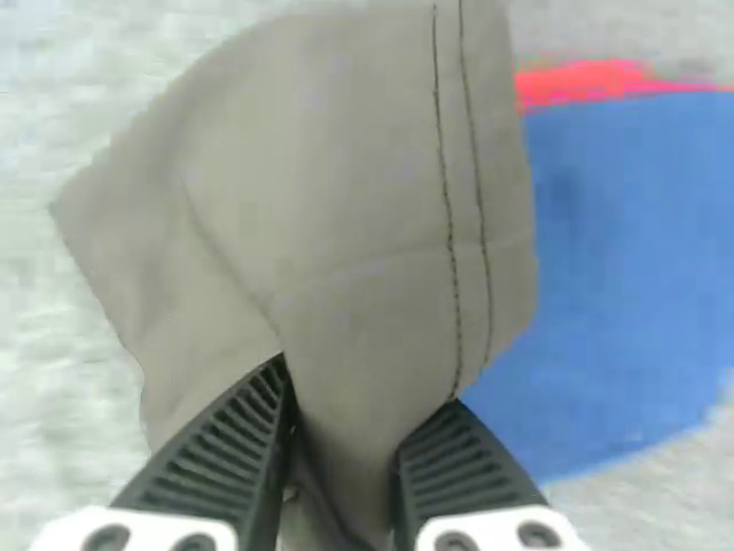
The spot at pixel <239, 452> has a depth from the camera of 0.092 m.
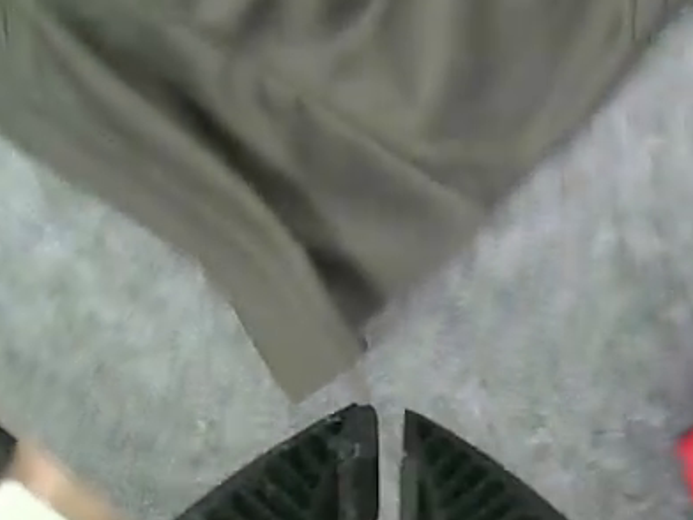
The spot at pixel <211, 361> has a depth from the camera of 0.238 m.
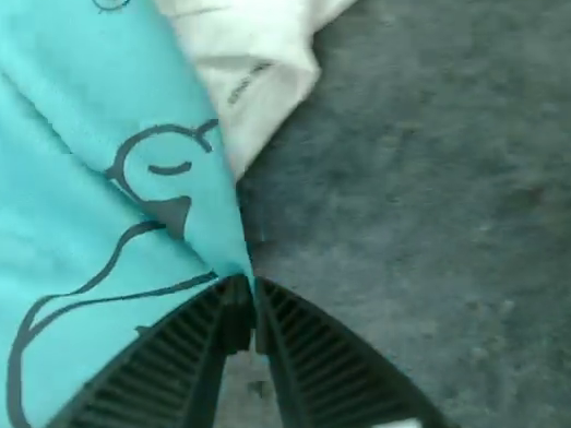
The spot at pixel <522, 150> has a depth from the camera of 0.202 m.
